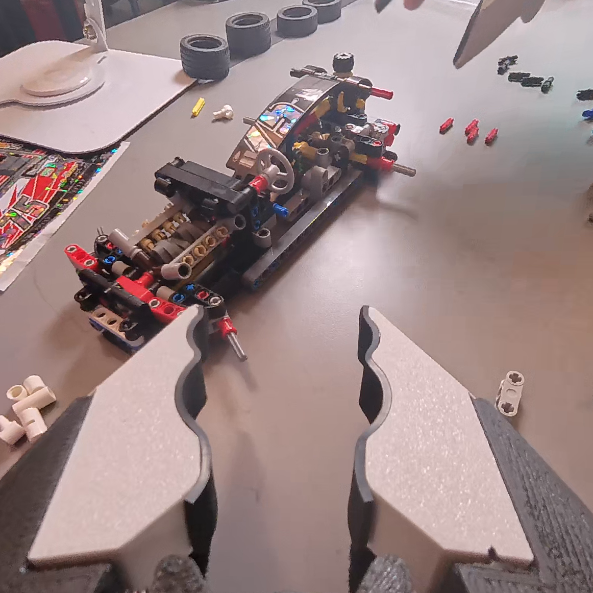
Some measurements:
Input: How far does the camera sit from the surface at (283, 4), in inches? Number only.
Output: 20.9
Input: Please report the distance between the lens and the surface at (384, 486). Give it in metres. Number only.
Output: 0.069
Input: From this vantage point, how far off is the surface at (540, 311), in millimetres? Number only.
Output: 212
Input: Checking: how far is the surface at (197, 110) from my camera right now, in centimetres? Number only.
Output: 36.2
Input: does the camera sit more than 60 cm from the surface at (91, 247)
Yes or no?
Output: no
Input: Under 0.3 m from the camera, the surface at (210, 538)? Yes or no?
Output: yes
